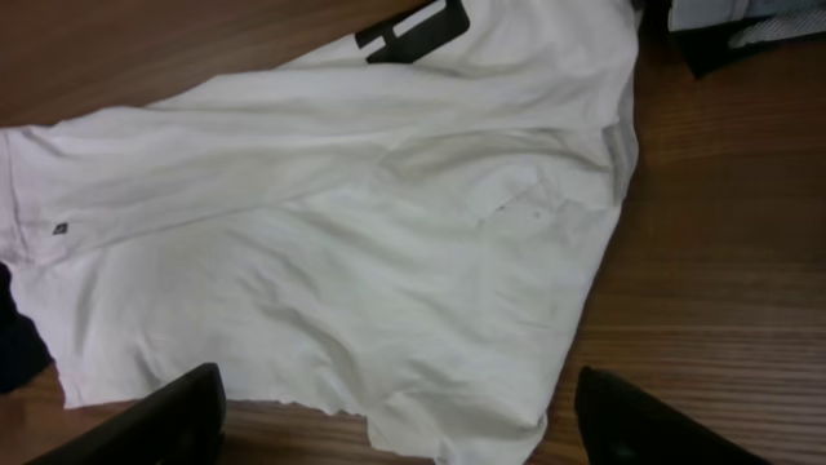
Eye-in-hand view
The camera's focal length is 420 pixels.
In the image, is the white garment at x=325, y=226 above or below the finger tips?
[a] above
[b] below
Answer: a
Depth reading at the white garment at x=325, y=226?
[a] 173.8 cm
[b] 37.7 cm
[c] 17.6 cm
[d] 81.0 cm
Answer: b
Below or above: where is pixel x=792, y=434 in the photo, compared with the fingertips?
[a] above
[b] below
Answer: b
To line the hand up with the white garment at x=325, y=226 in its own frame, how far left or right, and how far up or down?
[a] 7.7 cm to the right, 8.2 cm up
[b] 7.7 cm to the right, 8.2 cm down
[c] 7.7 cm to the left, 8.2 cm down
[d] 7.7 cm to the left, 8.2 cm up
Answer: c
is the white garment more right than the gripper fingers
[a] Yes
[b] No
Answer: b
